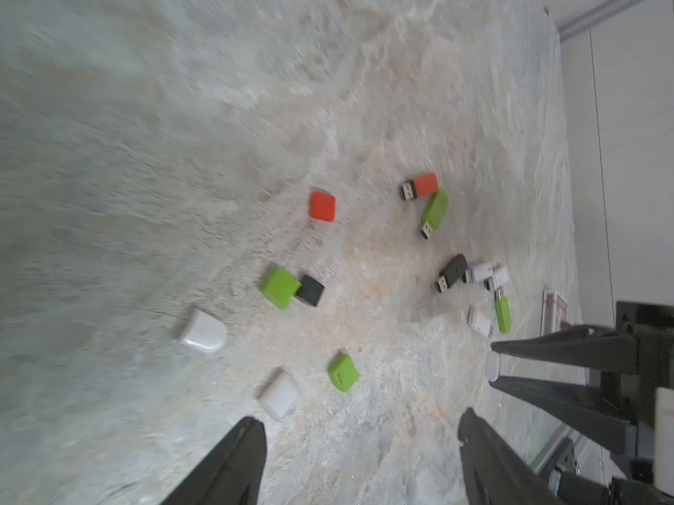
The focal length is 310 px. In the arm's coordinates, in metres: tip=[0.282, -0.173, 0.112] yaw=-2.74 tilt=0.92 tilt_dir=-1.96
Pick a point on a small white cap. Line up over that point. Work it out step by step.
Small white cap: at (204, 336)
Where the gripper would land: (240, 371)
Offset right in the image ≈ -0.020 m
Offset up in the image ≈ 0.020 m
Image right, in the arm's axes = (cos(yaw), sin(yaw)) = (cos(-2.74), sin(-2.74)) = (-0.920, -0.391)
Image up, in the arm's axes = (-sin(yaw), cos(yaw)) = (0.391, -0.920)
Move = offset right × image right + offset up × image up = -0.020 × (-0.920, -0.391) + 0.020 × (0.391, -0.920) = (0.026, -0.011) m
Target = tip + move = (0.282, -0.173) + (0.026, -0.011) = (0.308, -0.184) m
Distance to move = √(0.026² + (-0.011)²) = 0.028 m
Lined up to begin with (within 0.02 m)? 0.028 ≥ 0.02, so no
